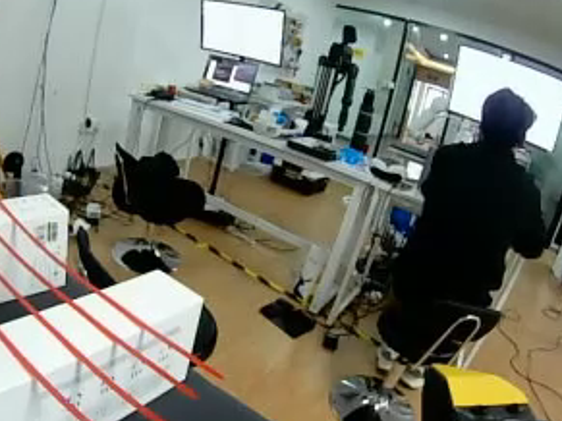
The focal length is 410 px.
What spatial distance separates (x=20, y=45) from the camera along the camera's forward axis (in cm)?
203.2

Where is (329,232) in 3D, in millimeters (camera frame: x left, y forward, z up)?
(-394, 3287, -179)

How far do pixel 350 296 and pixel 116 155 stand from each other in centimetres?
142.7

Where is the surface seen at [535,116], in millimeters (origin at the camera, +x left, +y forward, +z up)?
(-933, 1225, 312)

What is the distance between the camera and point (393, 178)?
171.9cm

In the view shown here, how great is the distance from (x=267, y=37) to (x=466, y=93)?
1.209m

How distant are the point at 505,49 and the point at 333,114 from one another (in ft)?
9.007

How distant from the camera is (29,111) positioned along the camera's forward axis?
90.38 inches

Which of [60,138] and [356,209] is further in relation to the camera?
[60,138]

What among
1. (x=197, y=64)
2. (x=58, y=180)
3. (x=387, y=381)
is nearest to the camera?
(x=387, y=381)

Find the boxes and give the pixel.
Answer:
[8,414]

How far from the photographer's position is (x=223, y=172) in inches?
156.87

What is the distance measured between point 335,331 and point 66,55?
8.026ft

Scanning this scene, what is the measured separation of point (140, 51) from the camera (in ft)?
9.748

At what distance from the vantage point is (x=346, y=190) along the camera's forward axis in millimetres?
4617

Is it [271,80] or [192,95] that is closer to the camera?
[192,95]

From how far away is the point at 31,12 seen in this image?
2003 millimetres

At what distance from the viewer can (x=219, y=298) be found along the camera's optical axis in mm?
1936
